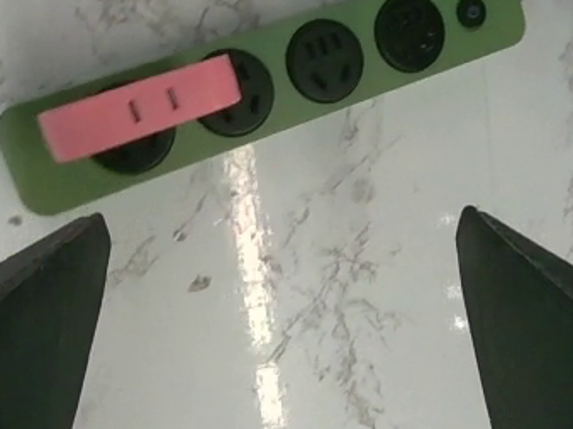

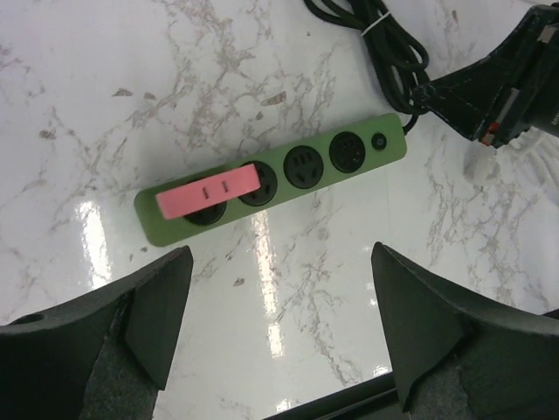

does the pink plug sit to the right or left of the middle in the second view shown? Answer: Left
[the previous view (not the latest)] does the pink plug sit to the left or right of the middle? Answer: Left
